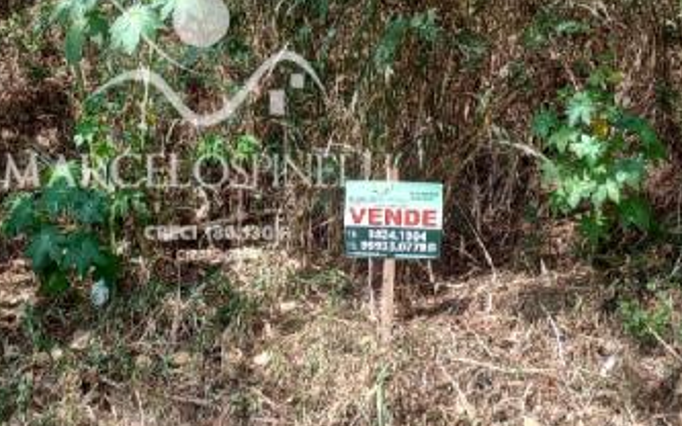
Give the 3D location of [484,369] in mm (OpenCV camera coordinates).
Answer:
(461, 508, 4000)

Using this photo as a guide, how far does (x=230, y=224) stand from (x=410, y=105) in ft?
2.72

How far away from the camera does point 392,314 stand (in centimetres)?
403

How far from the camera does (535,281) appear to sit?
4.40m

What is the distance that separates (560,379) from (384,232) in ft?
2.42

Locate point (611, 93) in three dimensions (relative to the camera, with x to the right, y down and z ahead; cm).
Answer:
(94, -43, 427)

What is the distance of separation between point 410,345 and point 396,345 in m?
0.05

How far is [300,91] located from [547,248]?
108cm

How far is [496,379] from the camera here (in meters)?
3.98

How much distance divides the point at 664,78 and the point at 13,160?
8.42 ft

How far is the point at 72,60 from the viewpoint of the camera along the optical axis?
12.5ft

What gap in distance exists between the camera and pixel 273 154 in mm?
4456

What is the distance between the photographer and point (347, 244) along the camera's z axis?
396 cm

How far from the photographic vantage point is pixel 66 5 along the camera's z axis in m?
3.70

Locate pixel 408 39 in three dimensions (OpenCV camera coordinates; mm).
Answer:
(241, -626, 4262)

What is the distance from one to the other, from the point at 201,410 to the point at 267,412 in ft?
0.70

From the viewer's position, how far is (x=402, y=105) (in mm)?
4327

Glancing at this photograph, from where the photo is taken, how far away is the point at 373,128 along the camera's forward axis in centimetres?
433
